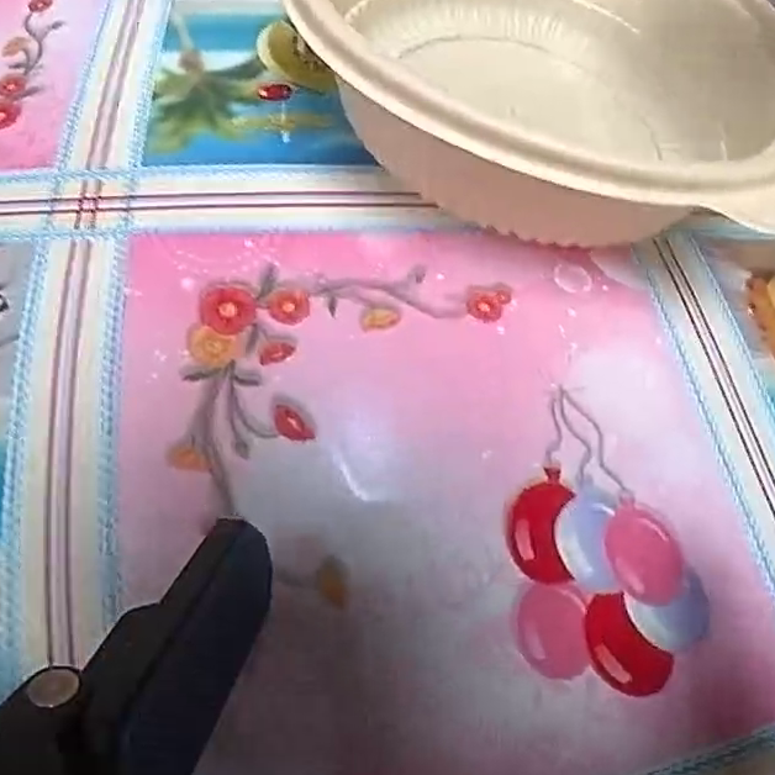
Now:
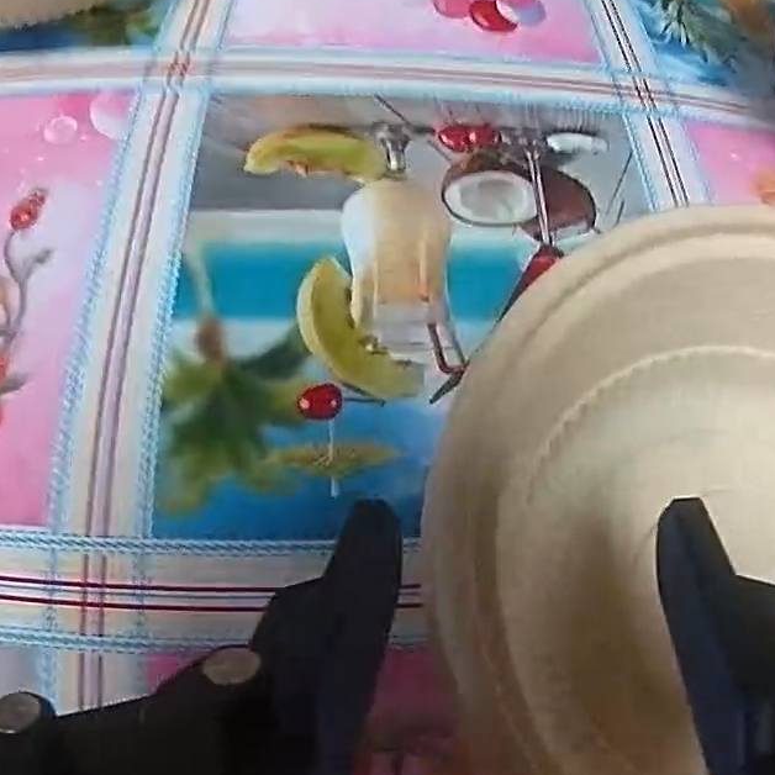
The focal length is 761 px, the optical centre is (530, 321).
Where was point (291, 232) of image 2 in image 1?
[251, 8]
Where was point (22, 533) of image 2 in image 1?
[33, 174]
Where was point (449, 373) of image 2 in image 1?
hidden
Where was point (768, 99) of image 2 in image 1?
out of view
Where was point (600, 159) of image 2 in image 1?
out of view
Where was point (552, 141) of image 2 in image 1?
out of view
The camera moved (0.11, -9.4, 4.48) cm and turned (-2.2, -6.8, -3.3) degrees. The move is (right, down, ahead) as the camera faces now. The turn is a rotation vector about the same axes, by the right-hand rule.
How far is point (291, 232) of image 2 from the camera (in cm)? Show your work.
Same point in image 1: (251, 8)
Lens distortion: too large to triangulate
Depth ≈ 18.3 cm
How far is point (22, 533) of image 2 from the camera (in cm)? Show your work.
Same point in image 1: (33, 174)
Lens distortion: too large to triangulate
Depth ≈ 12.7 cm
